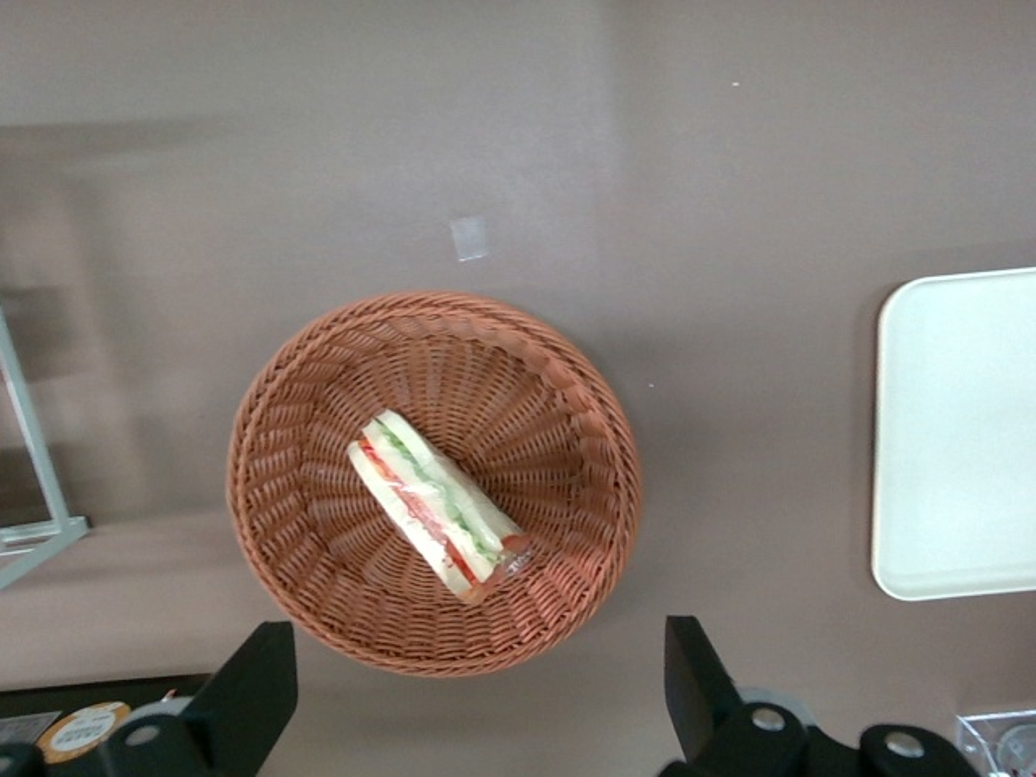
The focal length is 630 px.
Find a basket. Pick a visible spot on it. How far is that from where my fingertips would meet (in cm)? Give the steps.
Where the fingertips would meet: at (476, 599), depth ≈ 16.3 cm
Basket: at (308, 534), depth ≈ 50.1 cm
Forward = object depth - fingertip depth = 50.1 - 16.3 = 33.8 cm
Right of the fingertips ≈ -15.9 cm
Down from the fingertips ≈ 5.7 cm
Total distance = √(forward² + right² + down²) = √(33.8² + (-15.9)² + 5.7²) = 37.8 cm
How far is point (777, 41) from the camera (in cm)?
43.8
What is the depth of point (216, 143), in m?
0.456
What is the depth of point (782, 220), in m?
0.464
